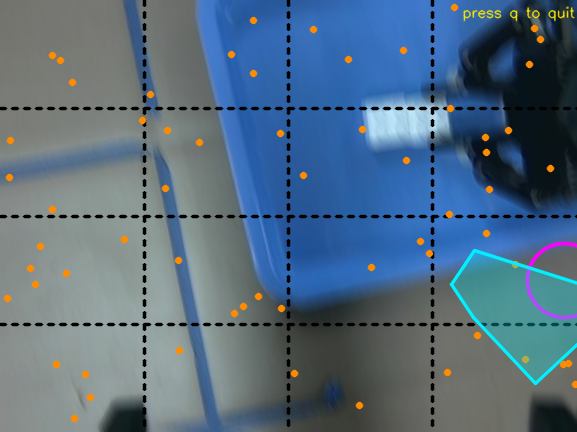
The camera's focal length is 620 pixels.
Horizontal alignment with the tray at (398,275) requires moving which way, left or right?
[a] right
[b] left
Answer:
[a] right
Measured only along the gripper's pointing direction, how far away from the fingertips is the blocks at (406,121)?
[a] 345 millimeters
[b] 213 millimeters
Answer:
[a] 345 millimeters
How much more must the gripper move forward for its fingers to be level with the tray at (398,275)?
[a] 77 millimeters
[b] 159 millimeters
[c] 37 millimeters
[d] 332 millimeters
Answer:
[d] 332 millimeters
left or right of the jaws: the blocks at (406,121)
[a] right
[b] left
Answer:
[a] right
